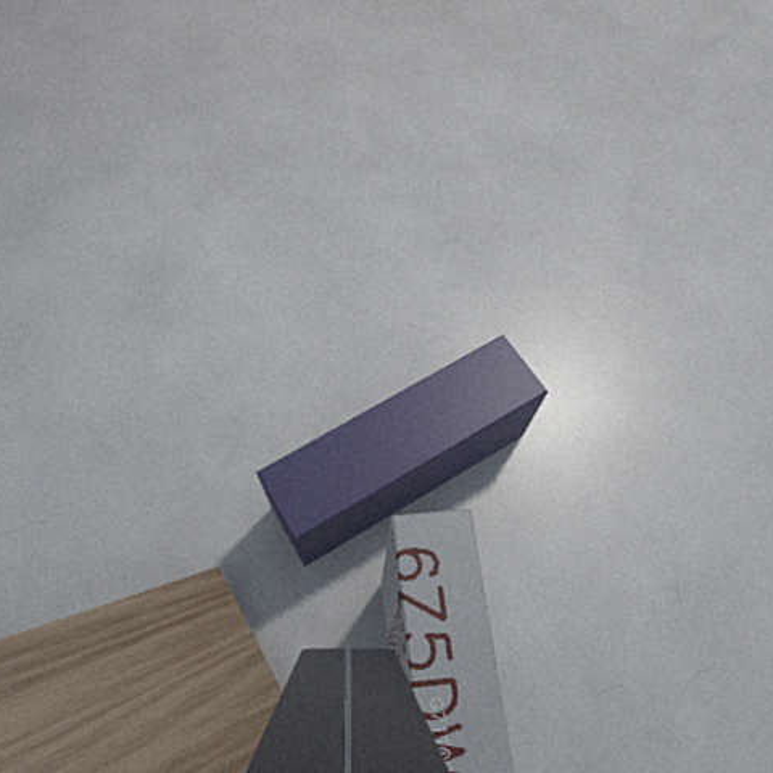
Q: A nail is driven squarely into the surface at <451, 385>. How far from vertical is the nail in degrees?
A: ~0°
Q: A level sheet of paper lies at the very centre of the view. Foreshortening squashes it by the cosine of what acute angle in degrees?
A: ~25°
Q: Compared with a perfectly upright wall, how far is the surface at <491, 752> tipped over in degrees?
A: ~90°
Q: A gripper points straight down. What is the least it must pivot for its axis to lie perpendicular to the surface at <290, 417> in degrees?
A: ~0°
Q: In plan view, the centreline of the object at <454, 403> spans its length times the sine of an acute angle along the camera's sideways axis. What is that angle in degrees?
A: ~54°
